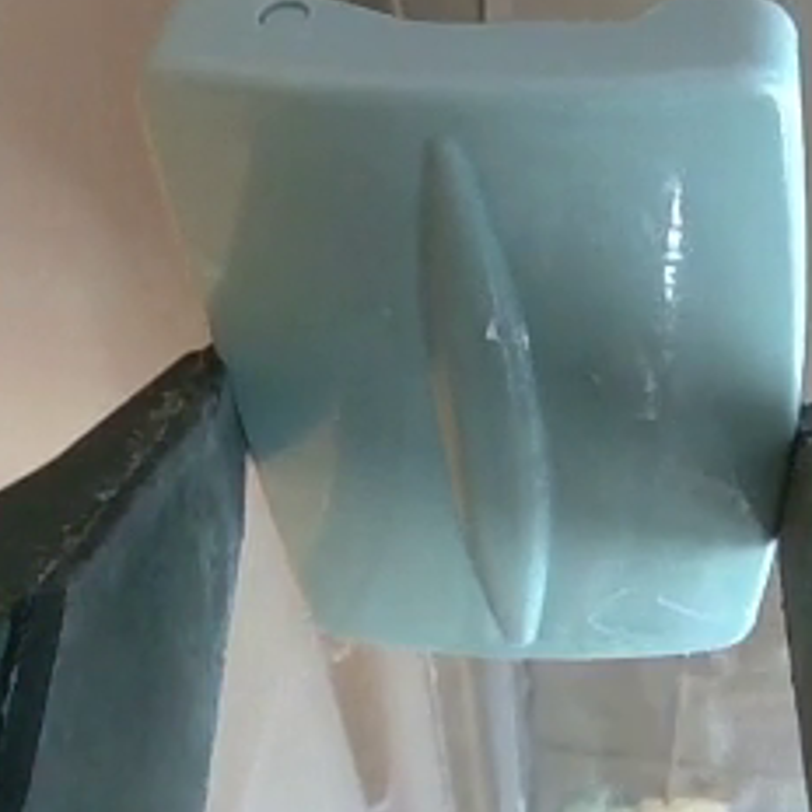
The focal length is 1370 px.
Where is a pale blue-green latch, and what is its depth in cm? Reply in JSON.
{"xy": [491, 327], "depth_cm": 11.8}
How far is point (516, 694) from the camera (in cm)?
22.1
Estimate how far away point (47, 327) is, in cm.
18.7
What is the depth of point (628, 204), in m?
0.11
